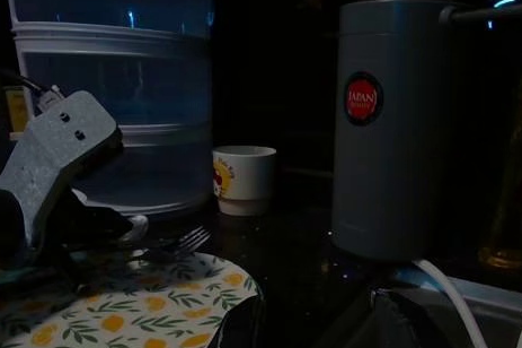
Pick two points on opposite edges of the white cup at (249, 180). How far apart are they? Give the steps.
Physical span ≈ 7.7 cm
Opposite edges: (213, 180), (273, 180)
Span in pixels = 273 - 213 = 60 px
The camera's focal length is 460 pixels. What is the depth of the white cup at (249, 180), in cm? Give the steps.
Depth = focal length × physical span / span in pixels = 460 × 7.7 / 60 = 59.0 cm
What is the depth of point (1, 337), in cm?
28.4
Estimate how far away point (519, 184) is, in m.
0.44
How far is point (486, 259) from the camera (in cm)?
48.8
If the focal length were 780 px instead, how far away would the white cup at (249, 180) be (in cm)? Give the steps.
Depth = focal length × physical span / span in pixels = 780 × 7.7 / 60 = 100.1 cm
